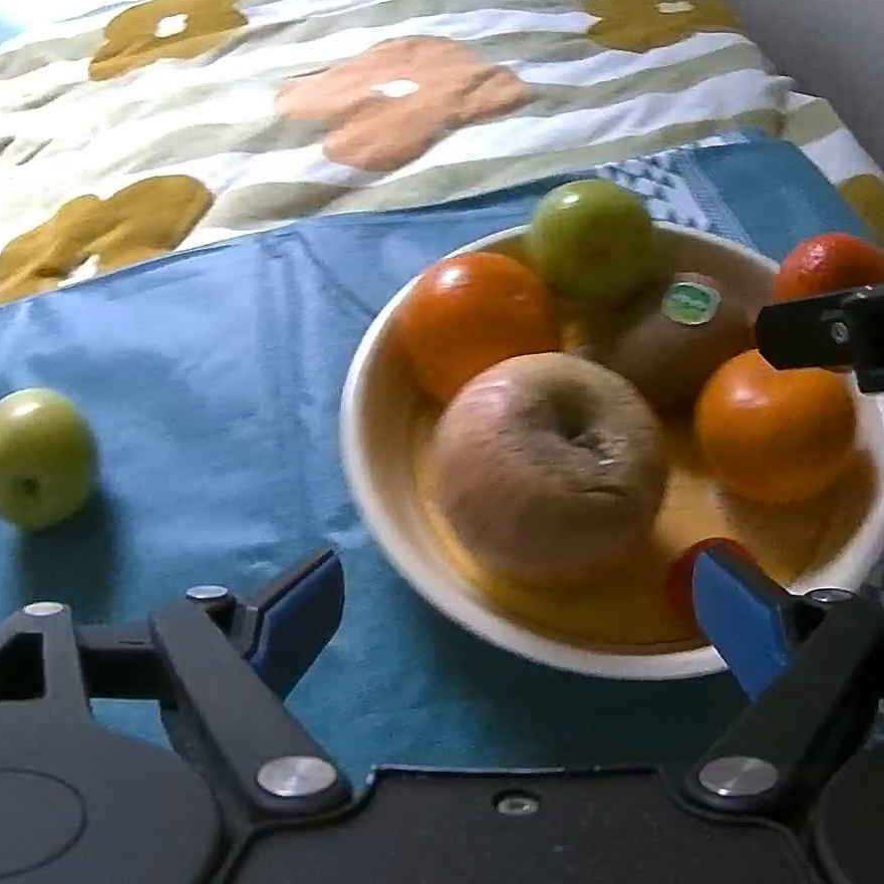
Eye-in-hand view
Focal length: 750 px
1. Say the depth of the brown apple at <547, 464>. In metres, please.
Roughly 0.200 m.
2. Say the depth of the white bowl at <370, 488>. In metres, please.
Roughly 0.233 m.
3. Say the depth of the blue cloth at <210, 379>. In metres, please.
Roughly 0.305 m.
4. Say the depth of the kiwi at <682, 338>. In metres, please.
Roughly 0.268 m.
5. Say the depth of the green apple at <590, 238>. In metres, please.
Roughly 0.276 m.
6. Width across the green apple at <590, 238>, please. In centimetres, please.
Roughly 4.9 cm.
